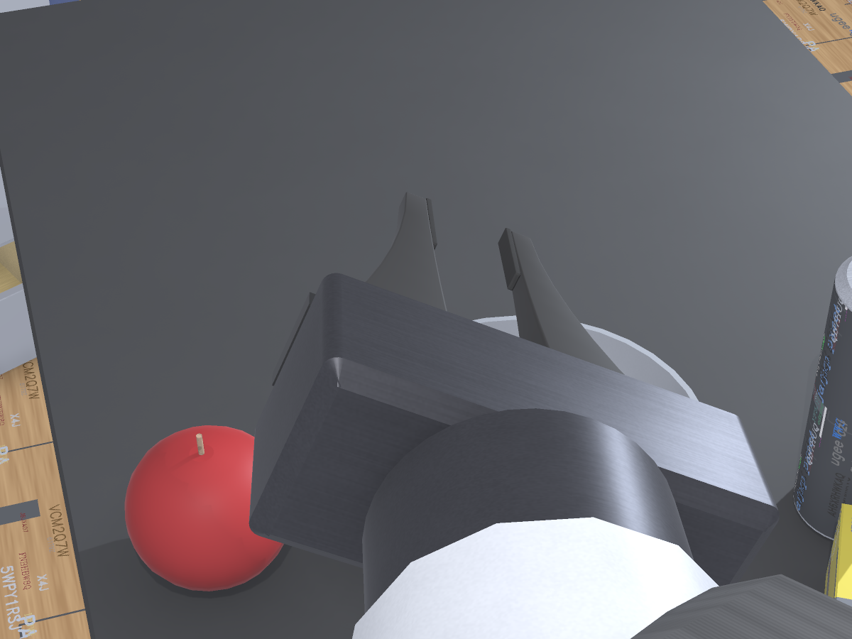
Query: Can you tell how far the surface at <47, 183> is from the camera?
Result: about 945 millimeters
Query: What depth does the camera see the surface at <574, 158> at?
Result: about 958 millimeters
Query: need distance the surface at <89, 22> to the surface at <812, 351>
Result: about 537 millimeters
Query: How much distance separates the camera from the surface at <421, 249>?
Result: about 401 millimeters
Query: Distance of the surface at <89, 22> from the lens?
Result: about 1085 millimeters
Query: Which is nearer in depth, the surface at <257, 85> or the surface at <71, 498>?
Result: the surface at <71, 498>
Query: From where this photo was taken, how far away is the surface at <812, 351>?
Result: about 827 millimeters
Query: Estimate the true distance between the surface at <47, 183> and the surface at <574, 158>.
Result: about 307 millimeters
